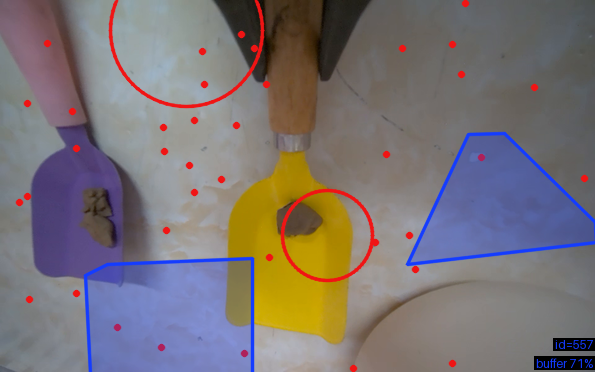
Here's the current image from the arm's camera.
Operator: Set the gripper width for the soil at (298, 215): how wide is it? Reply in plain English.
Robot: Around 1.8 centimetres across.
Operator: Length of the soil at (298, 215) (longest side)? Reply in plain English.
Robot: Approximately 2.5 centimetres.
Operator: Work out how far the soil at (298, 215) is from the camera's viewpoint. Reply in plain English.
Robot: 11.7 centimetres or so.
